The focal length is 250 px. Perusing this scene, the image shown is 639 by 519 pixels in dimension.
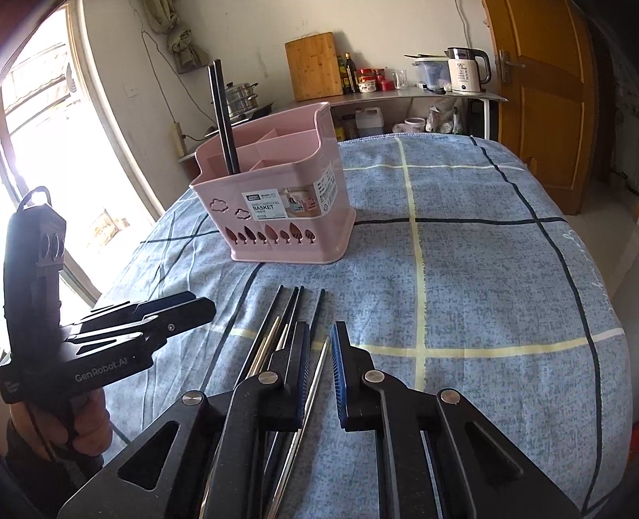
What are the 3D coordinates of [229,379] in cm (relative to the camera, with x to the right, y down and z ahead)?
(-7.2, 9.1, 17.9)

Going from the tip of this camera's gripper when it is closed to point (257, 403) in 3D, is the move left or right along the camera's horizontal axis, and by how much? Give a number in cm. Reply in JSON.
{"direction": "left", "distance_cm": 1.9}

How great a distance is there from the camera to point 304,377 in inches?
3.24

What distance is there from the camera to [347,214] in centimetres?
27.0

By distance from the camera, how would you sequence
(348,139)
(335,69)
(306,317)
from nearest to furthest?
1. (306,317)
2. (335,69)
3. (348,139)

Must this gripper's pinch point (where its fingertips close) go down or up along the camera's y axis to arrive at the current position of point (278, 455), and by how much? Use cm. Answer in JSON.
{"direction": "down", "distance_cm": 8.9}

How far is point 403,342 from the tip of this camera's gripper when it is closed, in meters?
0.073

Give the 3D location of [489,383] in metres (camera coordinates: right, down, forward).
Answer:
(0.115, 0.077, 0.122)

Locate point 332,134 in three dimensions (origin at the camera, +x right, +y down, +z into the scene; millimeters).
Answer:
(15, -131, 215)

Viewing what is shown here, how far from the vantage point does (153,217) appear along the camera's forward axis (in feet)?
4.039

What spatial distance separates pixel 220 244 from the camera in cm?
32.3

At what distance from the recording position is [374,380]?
7.5 cm

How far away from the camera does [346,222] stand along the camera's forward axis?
26.7cm

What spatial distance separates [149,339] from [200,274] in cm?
18.5

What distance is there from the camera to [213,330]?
21.9 centimetres

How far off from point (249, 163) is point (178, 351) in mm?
208

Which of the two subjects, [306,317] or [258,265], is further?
[258,265]

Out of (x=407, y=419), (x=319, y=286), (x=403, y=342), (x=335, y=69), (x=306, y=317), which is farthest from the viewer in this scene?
(x=335, y=69)

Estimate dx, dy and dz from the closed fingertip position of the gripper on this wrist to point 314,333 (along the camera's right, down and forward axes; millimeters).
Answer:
(-4, 15, 62)

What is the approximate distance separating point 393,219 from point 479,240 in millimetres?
99

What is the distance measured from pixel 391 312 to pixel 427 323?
2.9 centimetres

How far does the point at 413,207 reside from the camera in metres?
0.270

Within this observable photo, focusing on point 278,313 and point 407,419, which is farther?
point 278,313

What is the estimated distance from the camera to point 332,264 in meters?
0.241

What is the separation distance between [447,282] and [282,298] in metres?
0.149

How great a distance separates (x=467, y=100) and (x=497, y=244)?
139.4cm

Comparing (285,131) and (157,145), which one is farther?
(157,145)
